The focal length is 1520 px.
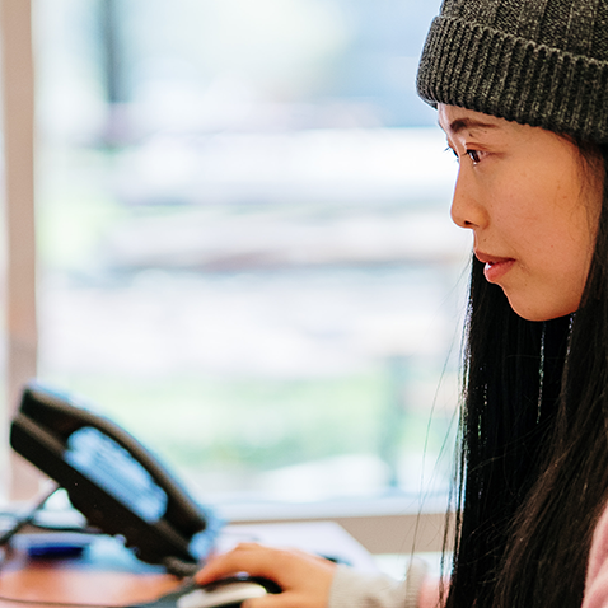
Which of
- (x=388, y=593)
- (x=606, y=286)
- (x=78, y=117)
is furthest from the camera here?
(x=78, y=117)

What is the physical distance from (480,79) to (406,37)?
973 millimetres

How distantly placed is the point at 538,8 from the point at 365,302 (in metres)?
1.03

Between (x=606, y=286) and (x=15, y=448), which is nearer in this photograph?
(x=606, y=286)

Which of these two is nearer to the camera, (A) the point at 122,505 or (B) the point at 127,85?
(A) the point at 122,505

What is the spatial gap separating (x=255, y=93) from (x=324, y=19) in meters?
0.14

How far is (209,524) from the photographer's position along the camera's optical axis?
1.67m

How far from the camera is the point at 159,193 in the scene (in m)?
2.03

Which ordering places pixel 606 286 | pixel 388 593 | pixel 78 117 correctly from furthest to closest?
pixel 78 117 > pixel 388 593 > pixel 606 286

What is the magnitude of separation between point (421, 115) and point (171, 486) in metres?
0.70

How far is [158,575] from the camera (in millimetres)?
1621

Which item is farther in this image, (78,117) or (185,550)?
(78,117)

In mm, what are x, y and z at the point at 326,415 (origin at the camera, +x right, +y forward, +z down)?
(31, 2146, 157)

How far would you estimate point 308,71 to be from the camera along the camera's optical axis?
204 centimetres

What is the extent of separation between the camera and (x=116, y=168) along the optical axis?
2009mm

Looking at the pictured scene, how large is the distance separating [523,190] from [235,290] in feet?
3.23

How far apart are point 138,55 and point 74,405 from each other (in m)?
0.56

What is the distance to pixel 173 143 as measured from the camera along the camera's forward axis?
6.65 feet

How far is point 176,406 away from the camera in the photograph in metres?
2.08

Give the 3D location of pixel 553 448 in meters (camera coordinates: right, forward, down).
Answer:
(0.18, 1.13, 0.11)

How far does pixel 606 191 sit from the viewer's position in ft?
3.63

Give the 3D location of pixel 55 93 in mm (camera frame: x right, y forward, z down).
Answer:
(-323, 1963, -274)

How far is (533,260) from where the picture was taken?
1.14 meters
